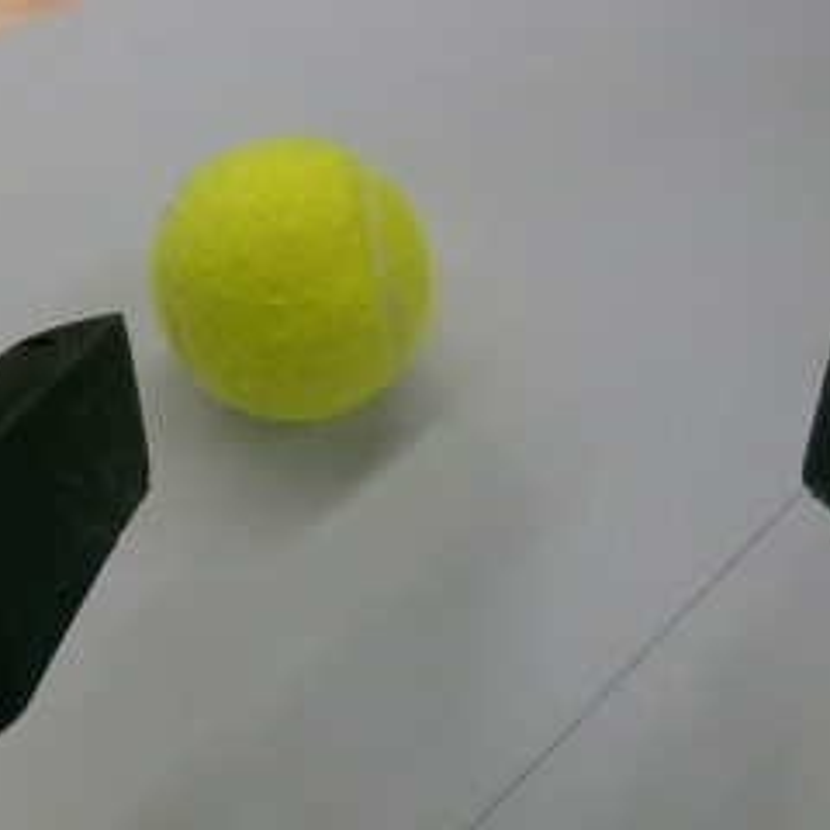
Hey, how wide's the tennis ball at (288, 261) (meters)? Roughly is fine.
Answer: 0.06 m
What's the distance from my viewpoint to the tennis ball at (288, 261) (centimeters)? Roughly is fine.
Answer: 15 cm
